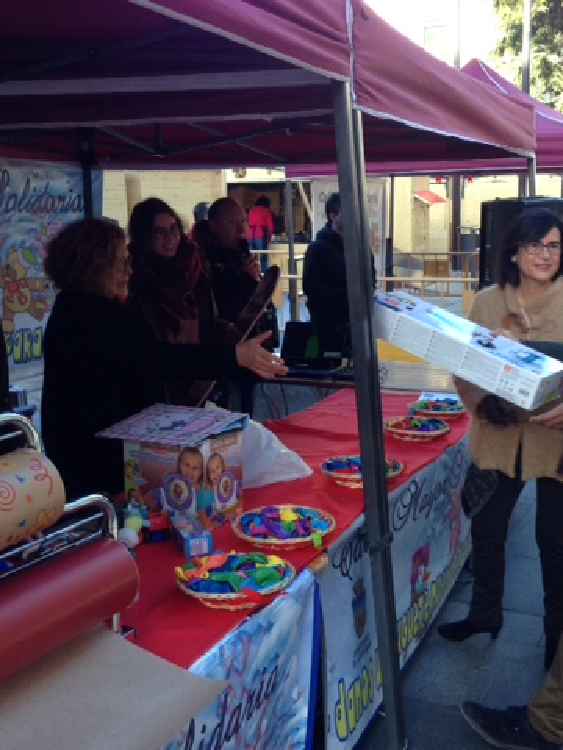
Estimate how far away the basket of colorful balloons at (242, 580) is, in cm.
205.7
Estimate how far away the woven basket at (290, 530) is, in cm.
232.7
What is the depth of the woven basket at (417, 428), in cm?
366.1
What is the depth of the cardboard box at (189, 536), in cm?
233.6
